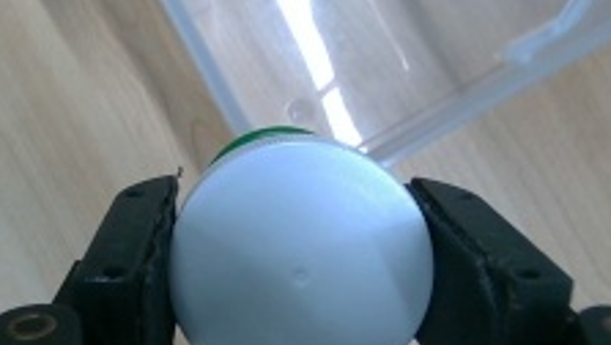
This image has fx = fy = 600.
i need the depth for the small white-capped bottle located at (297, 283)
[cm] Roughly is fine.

Somewhere near 8cm.

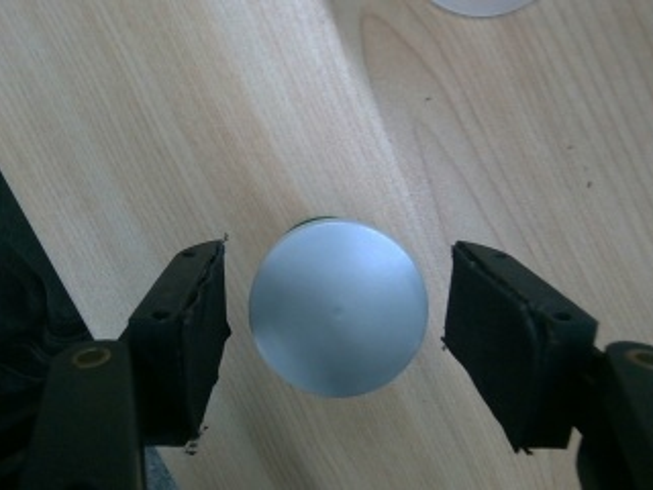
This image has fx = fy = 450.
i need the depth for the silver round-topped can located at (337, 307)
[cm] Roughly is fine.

Somewhere near 10cm.

